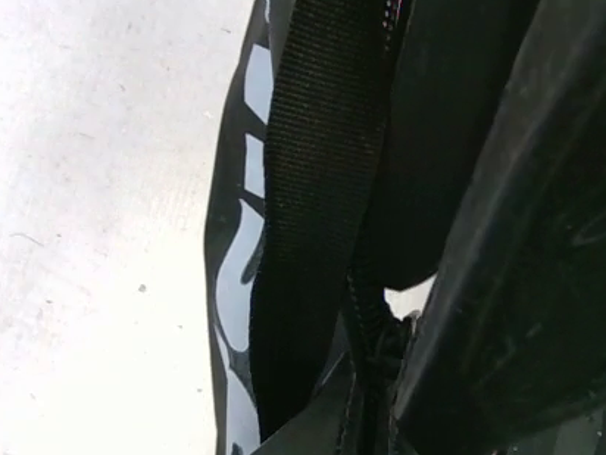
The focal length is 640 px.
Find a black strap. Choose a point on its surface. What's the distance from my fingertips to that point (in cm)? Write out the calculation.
Where the fingertips would meet: pixel (377, 370), depth: about 14.9 cm
Black strap: pixel (331, 84), depth: about 10.3 cm
Ahead = object depth - fingertip depth = 10.3 - 14.9 = -4.6 cm
Right of the fingertips: about -0.6 cm
Down from the fingertips: about -5.1 cm
Distance = sqrt(ahead^2 + right^2 + down^2) = sqrt((-4.6)^2 + (-0.6)^2 + (-5.1)^2) = 6.9 cm
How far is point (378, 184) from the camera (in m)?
0.110
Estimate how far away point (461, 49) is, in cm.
9.5
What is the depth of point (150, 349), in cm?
37.7
